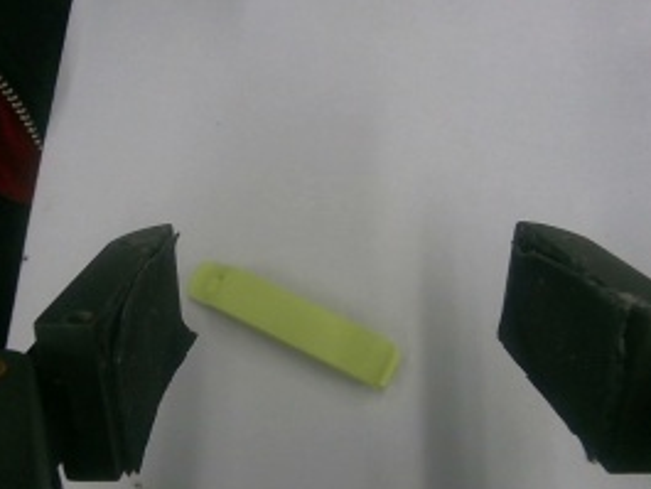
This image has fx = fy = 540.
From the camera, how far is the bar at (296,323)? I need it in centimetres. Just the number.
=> 14.6
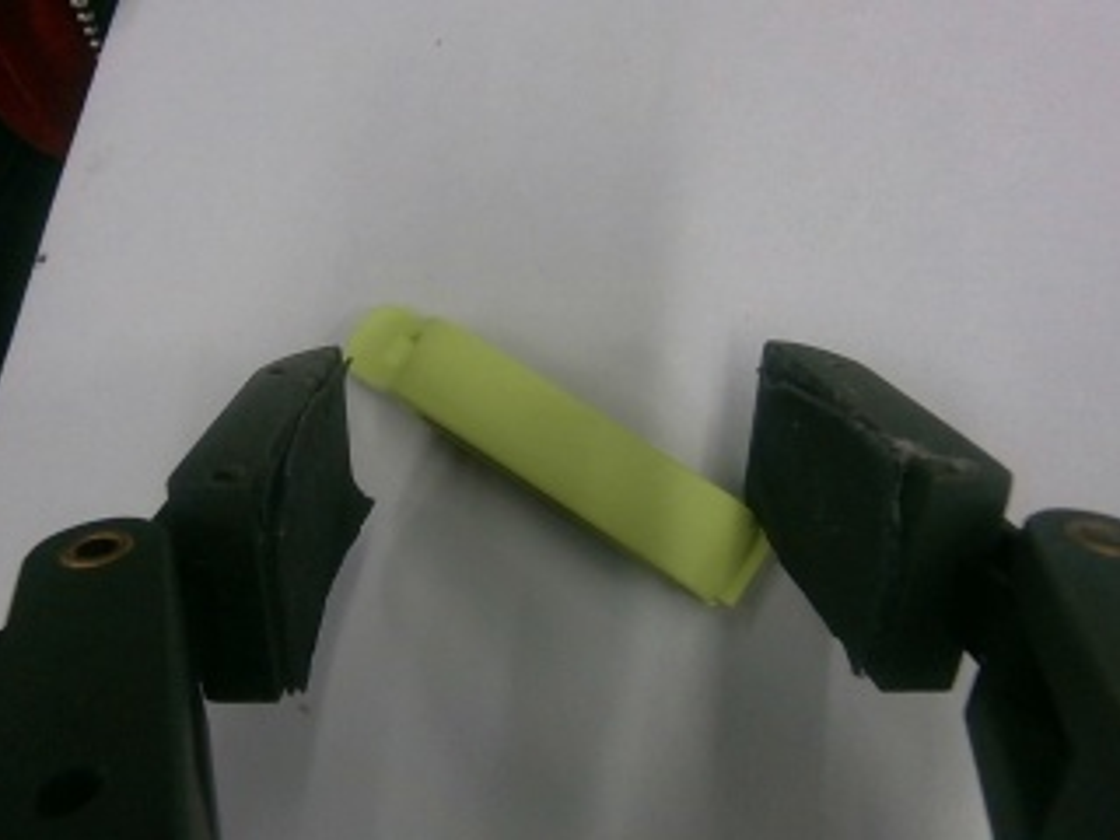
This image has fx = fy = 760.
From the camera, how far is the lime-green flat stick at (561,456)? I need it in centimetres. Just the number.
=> 9.9
